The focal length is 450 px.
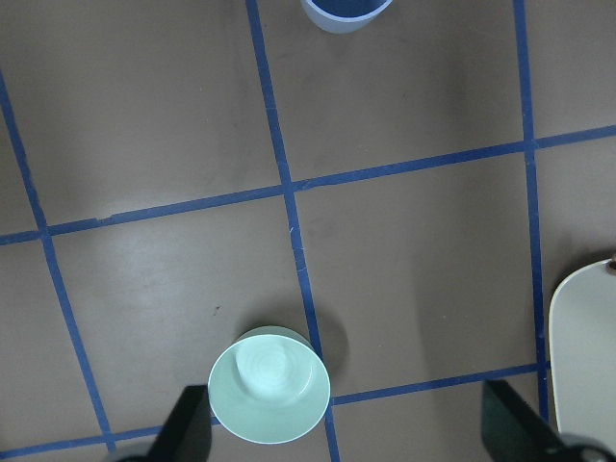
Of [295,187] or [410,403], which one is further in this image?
[410,403]

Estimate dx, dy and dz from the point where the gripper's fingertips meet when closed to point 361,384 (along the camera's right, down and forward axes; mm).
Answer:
(44, 106, 320)

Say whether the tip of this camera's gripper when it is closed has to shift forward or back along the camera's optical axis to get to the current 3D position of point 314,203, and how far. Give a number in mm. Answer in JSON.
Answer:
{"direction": "forward", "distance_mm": 273}

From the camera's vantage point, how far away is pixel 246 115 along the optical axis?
0.413m

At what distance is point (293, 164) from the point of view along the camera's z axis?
424 mm

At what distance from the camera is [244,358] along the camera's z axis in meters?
0.463

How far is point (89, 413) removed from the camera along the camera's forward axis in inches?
18.86

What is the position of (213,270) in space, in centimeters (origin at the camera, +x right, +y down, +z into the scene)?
(-9.6, 3.8, 44.7)

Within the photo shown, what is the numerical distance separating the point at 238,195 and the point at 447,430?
1.132 ft

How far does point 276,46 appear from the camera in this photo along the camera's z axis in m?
0.400

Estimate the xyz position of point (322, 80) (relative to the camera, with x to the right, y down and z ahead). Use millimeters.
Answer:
(12, -139, 407)

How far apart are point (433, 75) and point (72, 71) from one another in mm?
327

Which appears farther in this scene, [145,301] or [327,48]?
[145,301]

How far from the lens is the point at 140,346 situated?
0.464 meters

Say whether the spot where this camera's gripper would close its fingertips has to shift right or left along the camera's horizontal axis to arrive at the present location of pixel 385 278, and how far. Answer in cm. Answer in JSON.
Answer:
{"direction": "right", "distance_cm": 6.5}

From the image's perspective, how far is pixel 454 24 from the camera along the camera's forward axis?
0.399 m

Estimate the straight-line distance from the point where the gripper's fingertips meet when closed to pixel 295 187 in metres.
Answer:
0.289

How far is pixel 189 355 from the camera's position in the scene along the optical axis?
1.534 ft

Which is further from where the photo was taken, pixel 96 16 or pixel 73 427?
pixel 73 427

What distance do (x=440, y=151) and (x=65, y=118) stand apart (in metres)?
0.350

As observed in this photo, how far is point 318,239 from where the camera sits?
442mm

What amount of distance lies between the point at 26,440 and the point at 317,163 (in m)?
0.435

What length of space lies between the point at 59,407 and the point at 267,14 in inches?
17.80

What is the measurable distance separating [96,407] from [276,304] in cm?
22.7

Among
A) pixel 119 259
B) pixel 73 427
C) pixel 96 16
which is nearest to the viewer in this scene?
pixel 96 16

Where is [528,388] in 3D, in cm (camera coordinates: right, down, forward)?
(23.9, 17.0, 48.6)

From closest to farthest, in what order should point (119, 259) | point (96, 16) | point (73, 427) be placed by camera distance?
point (96, 16), point (119, 259), point (73, 427)
